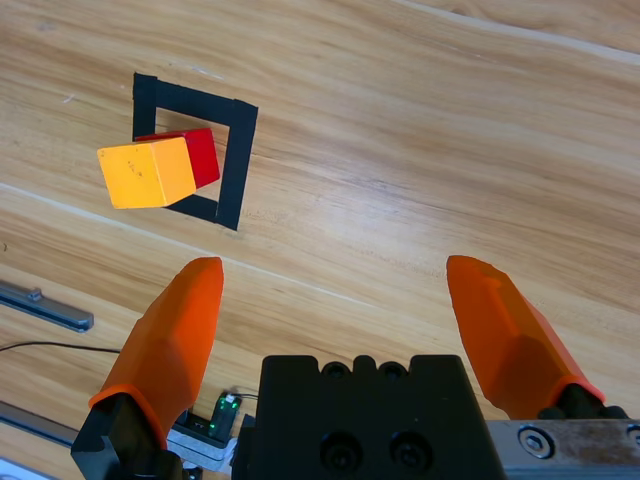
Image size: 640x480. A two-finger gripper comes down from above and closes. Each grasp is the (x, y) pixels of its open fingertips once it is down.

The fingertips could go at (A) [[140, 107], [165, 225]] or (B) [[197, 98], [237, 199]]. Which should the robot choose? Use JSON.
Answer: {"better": "A", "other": "misses"}

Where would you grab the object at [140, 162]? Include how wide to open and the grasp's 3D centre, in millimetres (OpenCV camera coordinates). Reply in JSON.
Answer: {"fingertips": [[141, 118], [180, 213]], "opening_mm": 68, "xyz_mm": [-109, -55, 268]}

